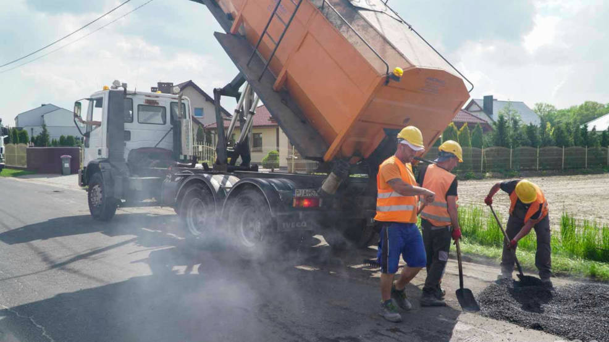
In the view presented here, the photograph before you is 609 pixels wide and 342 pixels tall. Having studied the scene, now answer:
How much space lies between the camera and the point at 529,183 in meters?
5.43

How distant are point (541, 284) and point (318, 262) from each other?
2.65m

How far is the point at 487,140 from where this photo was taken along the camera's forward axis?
2652 centimetres

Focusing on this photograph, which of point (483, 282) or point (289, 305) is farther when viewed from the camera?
point (483, 282)

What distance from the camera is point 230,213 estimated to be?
642 centimetres

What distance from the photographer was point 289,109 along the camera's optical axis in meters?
6.22

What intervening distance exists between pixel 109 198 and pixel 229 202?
3936 millimetres

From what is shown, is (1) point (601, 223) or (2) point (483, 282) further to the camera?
(1) point (601, 223)

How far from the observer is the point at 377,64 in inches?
199

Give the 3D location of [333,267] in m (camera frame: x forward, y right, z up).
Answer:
(6.05, 0.37, -1.23)

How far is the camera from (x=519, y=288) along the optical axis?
4957 millimetres

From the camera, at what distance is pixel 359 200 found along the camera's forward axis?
621cm

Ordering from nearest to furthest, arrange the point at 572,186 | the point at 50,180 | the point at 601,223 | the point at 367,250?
the point at 367,250, the point at 601,223, the point at 572,186, the point at 50,180

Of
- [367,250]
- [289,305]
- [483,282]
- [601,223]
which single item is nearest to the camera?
[289,305]

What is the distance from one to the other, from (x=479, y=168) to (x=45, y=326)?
2137 centimetres

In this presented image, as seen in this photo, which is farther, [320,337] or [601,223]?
[601,223]

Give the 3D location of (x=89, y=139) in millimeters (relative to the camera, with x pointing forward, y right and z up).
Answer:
(10102, -4558, 661)

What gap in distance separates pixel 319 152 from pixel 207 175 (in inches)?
84.9

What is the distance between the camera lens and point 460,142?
24188mm

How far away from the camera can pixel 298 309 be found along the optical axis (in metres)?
4.35

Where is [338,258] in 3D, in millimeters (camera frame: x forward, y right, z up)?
(6559, 463, -1210)

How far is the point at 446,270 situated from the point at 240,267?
2.57 meters

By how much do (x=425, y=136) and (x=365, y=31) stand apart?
1.77 metres
